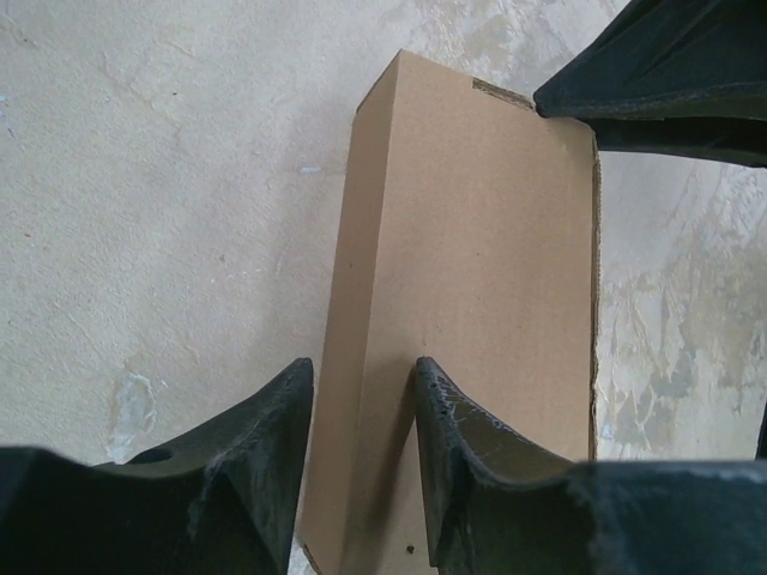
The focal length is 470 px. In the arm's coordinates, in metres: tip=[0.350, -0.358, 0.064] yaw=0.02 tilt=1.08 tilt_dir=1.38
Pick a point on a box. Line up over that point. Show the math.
Box: pixel (467, 260)
Going straight down, the gripper lands at: (363, 369)
Error right in the image ≈ 0.036 m
Error up in the image ≈ 0.038 m
Image right, in the arm's axes = (cos(yaw), sin(yaw)) = (cos(0.02), sin(0.02)) = (1.000, 0.020)
Image up, in the arm's axes = (-sin(yaw), cos(yaw)) = (-0.020, 1.000)
Move = error right × image right + error up × image up = 0.036 × (1.000, 0.020) + 0.038 × (-0.020, 1.000) = (0.035, 0.039) m
New position = tip + move = (0.350, -0.358) + (0.035, 0.039) = (0.385, -0.319) m
Length of the move = √(0.035² + 0.039²) = 0.052 m
Lined up before moving (within 0.02 m)? 0.052 ≥ 0.02, so no
